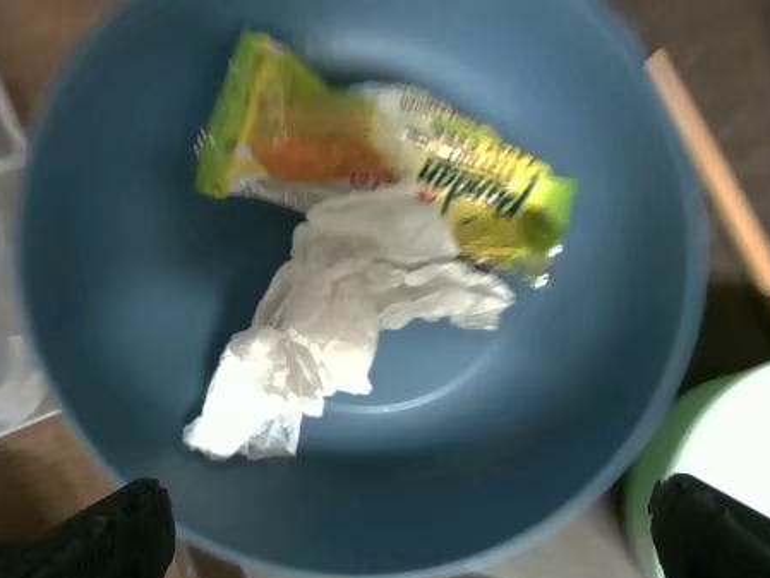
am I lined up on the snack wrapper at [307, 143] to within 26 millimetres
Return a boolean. False
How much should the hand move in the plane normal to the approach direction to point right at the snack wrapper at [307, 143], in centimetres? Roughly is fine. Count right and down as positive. -3, -4
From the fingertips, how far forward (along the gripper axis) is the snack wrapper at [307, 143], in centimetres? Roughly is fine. 12
